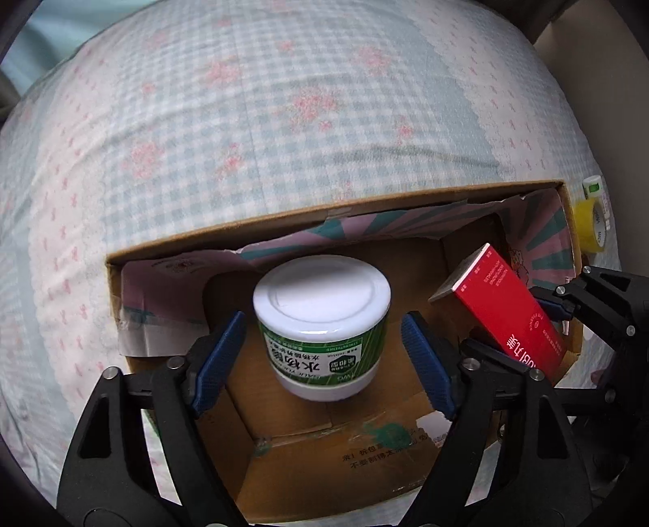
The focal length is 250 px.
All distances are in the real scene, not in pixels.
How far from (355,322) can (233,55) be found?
0.951ft

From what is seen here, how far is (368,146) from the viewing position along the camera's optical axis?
20.7 centimetres

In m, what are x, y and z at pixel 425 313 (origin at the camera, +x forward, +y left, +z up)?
(0.200, -0.088, -0.057)

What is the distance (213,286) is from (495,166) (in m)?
0.314

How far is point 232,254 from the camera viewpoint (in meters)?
0.107

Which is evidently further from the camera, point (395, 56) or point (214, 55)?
point (395, 56)

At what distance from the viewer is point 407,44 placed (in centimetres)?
23.3

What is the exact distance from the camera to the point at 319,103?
20.8 centimetres

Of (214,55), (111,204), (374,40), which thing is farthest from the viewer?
(374,40)

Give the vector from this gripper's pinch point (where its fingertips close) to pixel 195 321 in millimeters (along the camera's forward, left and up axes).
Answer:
(16, 86, -14)

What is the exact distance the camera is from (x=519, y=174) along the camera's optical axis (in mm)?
237

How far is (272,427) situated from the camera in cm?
17.2

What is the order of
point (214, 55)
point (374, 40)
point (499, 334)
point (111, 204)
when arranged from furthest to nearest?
point (374, 40) > point (214, 55) > point (111, 204) > point (499, 334)

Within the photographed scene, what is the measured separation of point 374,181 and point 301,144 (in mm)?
70

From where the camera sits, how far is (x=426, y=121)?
0.221 m

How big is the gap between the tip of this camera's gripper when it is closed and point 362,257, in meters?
0.077

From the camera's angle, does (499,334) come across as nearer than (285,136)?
Yes

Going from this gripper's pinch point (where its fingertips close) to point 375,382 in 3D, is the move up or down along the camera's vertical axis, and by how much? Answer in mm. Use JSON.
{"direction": "down", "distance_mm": 80}

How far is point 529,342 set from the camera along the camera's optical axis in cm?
10.6

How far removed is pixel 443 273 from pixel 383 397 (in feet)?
0.402

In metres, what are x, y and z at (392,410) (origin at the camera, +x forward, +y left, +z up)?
(0.169, -0.057, -0.134)

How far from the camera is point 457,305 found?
4.87 inches

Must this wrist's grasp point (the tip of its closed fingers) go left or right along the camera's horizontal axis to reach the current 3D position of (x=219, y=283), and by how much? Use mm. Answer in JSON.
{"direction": "left", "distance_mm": 79}

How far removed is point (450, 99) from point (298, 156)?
0.200 m

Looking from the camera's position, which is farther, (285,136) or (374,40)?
(374,40)

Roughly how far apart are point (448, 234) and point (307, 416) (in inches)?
7.96

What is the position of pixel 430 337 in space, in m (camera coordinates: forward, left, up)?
(0.087, -0.042, -0.035)
